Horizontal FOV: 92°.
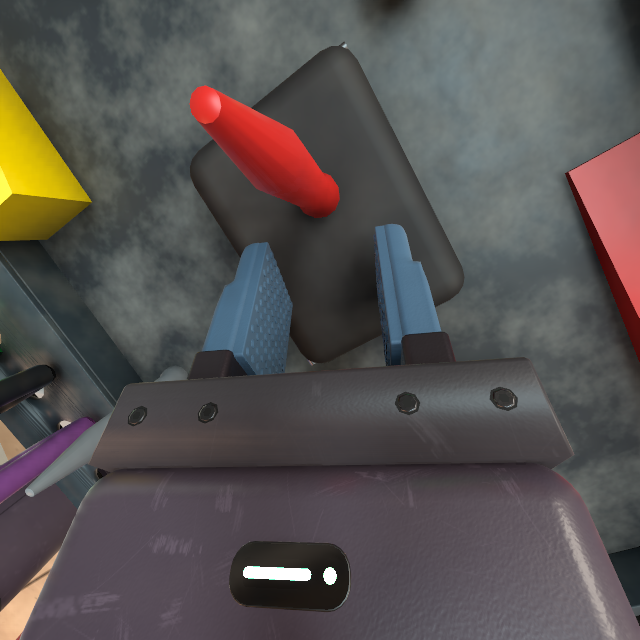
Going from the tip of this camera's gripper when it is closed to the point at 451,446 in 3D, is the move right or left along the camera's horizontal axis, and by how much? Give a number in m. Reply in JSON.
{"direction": "right", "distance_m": 0.020}

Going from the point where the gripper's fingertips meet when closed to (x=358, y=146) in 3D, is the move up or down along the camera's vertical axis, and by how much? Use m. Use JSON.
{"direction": "up", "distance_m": 0.050}

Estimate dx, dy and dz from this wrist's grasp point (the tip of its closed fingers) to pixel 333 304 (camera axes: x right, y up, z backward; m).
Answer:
(0.003, -0.013, -0.015)

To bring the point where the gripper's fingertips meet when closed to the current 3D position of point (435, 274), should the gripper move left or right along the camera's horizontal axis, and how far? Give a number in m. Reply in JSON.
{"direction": "right", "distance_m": 0.047}

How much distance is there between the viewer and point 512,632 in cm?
3.9

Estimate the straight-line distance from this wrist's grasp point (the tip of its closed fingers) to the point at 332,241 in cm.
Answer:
1.6

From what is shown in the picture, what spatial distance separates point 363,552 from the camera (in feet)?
0.15

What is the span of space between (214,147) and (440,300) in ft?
0.40

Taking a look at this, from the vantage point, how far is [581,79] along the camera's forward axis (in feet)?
0.46

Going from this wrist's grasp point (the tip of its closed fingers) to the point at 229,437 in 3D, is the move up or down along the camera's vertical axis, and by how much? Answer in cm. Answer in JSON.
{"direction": "down", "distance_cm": 4.5}

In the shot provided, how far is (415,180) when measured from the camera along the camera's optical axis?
13.0 centimetres

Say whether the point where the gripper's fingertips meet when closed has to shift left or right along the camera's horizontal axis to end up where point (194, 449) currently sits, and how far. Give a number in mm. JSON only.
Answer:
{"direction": "left", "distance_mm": 29}

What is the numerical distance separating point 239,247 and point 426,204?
0.283ft

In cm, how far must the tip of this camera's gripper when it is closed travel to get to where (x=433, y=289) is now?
4.8

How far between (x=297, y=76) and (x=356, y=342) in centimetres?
11.6

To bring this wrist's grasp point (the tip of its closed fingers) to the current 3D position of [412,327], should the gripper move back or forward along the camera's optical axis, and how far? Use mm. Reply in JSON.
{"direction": "back", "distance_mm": 50}

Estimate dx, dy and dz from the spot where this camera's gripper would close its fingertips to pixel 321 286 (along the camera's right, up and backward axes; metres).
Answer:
(-0.003, -0.005, -0.013)

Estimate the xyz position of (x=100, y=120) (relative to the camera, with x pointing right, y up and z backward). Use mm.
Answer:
(-125, 114, -175)

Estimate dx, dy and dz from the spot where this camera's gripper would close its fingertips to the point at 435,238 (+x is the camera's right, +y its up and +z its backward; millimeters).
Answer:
(46, 14, -3)

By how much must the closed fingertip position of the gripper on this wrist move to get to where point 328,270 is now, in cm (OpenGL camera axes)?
(0.0, 0.2, -1.1)
